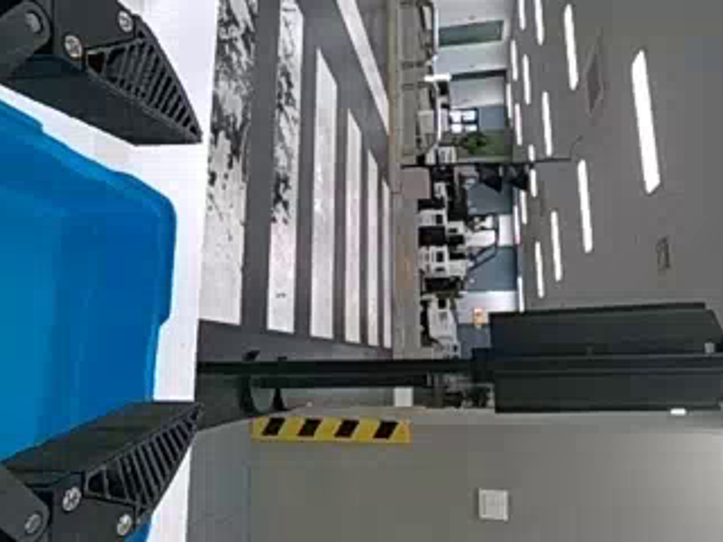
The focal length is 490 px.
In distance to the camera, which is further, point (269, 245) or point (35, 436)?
point (269, 245)

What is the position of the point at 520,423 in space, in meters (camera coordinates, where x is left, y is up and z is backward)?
(-0.722, -0.691, -2.198)

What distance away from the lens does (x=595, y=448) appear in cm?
208.3

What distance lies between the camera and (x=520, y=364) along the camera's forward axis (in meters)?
1.565

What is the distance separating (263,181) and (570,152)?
4.641 meters

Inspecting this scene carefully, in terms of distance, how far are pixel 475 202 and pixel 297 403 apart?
18.544 feet

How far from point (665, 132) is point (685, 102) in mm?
329

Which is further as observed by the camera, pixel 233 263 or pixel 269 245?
pixel 269 245

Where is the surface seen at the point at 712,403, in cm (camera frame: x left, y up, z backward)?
(-109.7, -41.3, -148.8)

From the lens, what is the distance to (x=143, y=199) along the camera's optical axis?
1.488 feet

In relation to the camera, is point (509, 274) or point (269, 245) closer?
point (269, 245)

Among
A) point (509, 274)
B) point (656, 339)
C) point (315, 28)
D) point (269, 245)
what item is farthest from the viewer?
point (509, 274)

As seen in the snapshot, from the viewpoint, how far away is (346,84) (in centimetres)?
475.6

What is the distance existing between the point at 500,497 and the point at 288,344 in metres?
1.489

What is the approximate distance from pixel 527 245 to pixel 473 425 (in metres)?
5.609

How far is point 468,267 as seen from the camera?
7.854 meters

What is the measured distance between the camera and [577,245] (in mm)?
5821

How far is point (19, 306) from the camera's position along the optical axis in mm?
399

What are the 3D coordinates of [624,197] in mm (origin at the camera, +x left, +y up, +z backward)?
(-2479, 692, -4525)

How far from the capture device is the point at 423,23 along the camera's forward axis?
733.4 centimetres

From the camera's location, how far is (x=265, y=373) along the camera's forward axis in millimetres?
1701

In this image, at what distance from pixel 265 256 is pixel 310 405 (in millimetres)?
1056

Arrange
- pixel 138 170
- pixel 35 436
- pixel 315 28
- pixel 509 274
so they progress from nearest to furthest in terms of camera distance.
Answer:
pixel 35 436 < pixel 138 170 < pixel 315 28 < pixel 509 274
